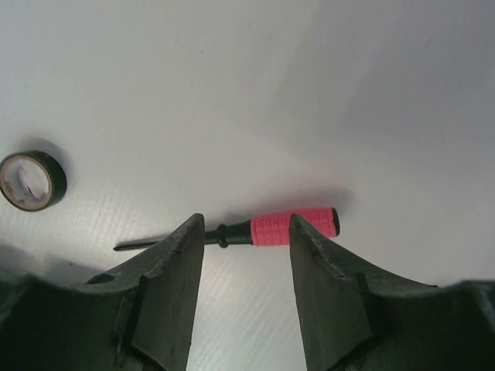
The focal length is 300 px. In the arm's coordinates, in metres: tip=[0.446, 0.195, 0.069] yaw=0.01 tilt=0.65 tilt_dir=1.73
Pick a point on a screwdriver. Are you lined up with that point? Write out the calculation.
Screwdriver: pixel (278, 228)
Where the gripper would land, going straight down: (255, 189)
Offset right in the picture ≈ 0.016 m
Offset up in the picture ≈ -0.020 m
Picture right, in the arm's axes = (cos(yaw), sin(yaw)) = (cos(0.01), sin(0.01)) = (1.000, 0.010)
Picture up, in the arm's axes = (-sin(yaw), cos(yaw)) = (-0.010, 1.000)
Move = offset right × picture right + offset up × picture up = 0.016 × (1.000, 0.010) + (-0.020) × (-0.010, 1.000) = (0.016, -0.020) m
Target = tip + move = (0.446, 0.195) + (0.016, -0.020) = (0.462, 0.175) m
Length of the move = √(0.016² + (-0.020)²) = 0.026 m
Lined up (within 0.02 m)? 0.026 ≥ 0.02, so no
